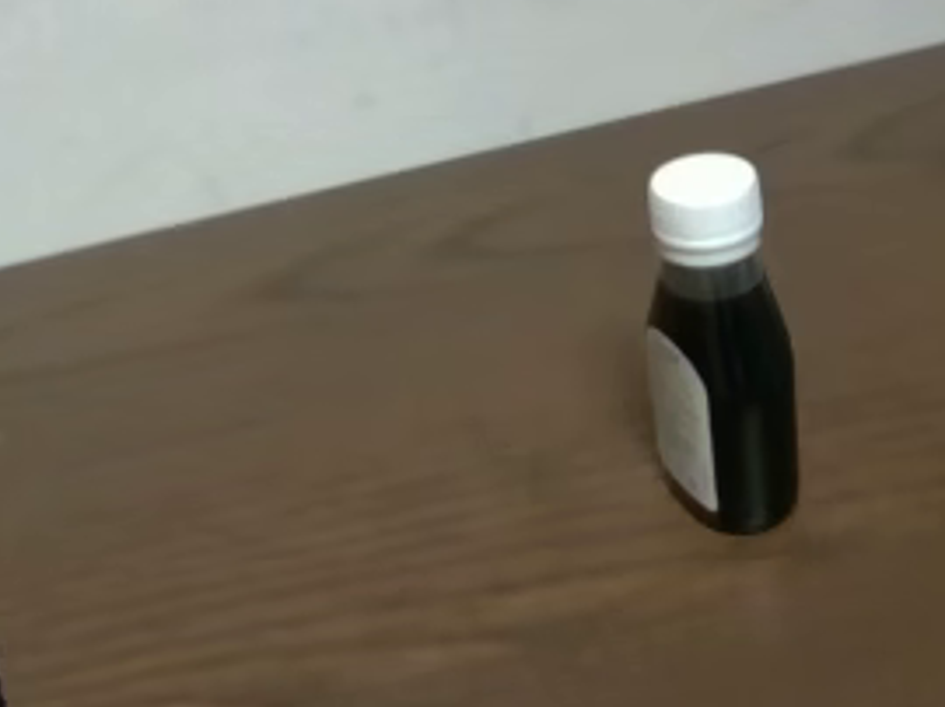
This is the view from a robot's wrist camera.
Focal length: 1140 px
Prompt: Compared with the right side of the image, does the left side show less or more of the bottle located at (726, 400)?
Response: Less

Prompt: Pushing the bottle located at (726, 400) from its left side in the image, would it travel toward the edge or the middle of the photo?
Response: The edge

